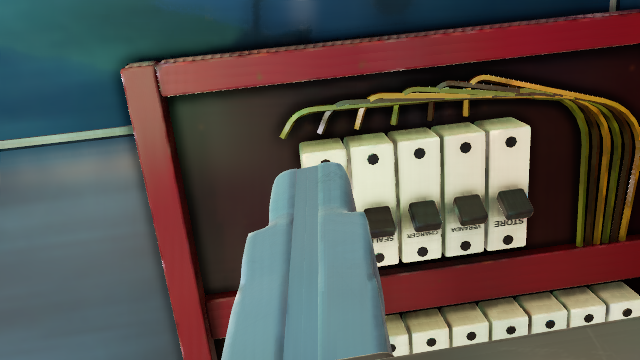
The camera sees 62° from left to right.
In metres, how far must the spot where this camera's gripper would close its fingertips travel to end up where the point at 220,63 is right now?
0.155

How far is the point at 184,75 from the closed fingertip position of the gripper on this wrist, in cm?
16.0

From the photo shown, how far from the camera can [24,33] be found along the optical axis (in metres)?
0.287

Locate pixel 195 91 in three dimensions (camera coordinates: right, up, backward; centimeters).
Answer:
(-6.7, 4.7, -28.7)

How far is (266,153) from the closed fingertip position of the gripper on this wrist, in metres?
0.171

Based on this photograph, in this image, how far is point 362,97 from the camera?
0.315 meters

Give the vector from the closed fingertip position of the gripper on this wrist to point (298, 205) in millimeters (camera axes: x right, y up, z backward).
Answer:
(-4, -2, 23)

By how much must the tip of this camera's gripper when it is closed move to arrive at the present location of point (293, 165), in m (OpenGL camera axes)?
(-0.015, 0.013, -0.171)

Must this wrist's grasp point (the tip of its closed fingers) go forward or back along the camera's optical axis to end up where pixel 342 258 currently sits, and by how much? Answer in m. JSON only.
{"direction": "back", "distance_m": 0.047}

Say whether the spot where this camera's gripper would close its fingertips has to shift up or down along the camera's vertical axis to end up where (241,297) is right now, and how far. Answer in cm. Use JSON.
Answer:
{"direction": "down", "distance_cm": 1.8}

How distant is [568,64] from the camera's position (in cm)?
32.2

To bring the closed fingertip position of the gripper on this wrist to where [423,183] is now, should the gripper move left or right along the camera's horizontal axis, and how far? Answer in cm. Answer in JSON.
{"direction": "right", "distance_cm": 6.1}

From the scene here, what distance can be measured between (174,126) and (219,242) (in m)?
0.078

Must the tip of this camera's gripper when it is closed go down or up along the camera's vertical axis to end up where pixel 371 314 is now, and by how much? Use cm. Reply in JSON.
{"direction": "down", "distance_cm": 1.8}

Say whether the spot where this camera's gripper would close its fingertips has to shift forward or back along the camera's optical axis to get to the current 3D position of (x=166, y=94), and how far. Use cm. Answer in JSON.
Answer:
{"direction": "forward", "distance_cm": 13.3}

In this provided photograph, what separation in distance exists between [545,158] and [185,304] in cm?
24.4

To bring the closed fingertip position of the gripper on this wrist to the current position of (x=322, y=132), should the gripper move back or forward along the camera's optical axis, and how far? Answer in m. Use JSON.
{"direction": "forward", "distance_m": 0.159}

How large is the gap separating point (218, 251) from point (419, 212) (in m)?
0.128

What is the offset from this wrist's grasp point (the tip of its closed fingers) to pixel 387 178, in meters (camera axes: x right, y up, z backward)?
(0.040, 0.006, -0.155)

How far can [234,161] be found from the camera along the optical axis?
31.9 centimetres
